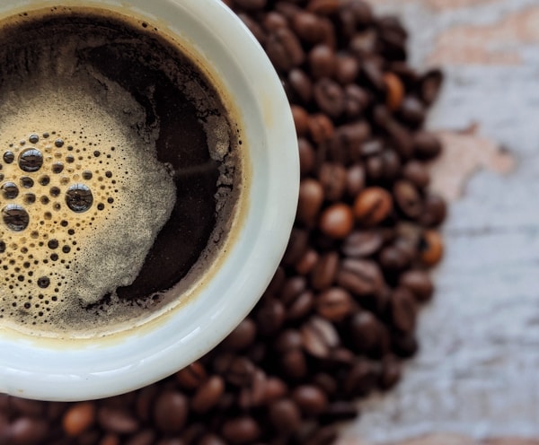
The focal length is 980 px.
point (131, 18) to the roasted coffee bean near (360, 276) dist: 3.5 inches
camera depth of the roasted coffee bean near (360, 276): 10.1 inches
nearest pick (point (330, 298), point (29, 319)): point (29, 319)
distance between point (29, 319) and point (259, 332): 2.5 inches
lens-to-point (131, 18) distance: 8.4 inches
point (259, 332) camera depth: 9.9 inches
